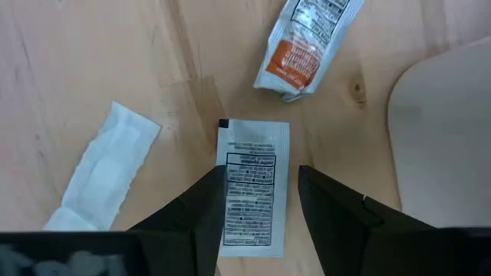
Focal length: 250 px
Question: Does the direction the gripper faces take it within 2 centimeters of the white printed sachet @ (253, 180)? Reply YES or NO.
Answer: YES

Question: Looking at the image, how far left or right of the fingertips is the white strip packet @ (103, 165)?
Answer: Left: 6.8 centimeters

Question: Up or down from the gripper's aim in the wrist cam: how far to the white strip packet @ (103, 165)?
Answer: Up: 0.9 centimeters

